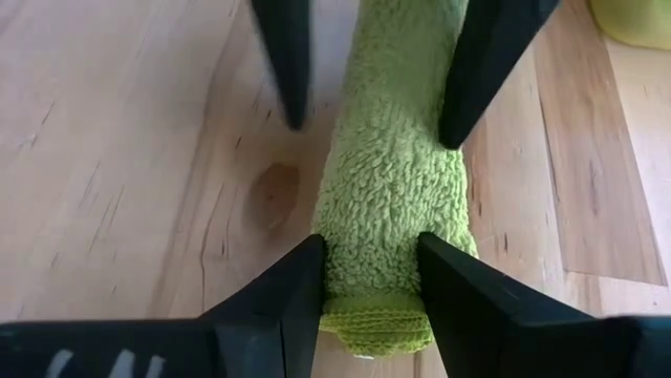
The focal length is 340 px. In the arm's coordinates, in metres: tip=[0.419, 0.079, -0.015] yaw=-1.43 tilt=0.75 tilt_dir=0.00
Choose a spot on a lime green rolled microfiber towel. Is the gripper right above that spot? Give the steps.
Lime green rolled microfiber towel: at (390, 200)
Going straight down, the gripper lands at: (370, 248)
Error right in the image ≈ 0.004 m
Error up in the image ≈ 0.011 m
Image right, in the arm's axes = (cos(yaw), sin(yaw)) = (cos(-1.43), sin(-1.43)) = (0.140, -0.990)
Image up, in the arm's axes = (-sin(yaw), cos(yaw)) = (0.990, 0.140)
Move = error right × image right + error up × image up = 0.004 × (0.140, -0.990) + 0.011 × (0.990, 0.140) = (0.011, -0.002) m
New position = tip + move = (0.419, 0.079) + (0.011, -0.002) = (0.430, 0.077) m
Distance to move = √(0.011² + (-0.002)²) = 0.011 m
Lined up (within 0.02 m)? 0.011 < 0.02, so yes
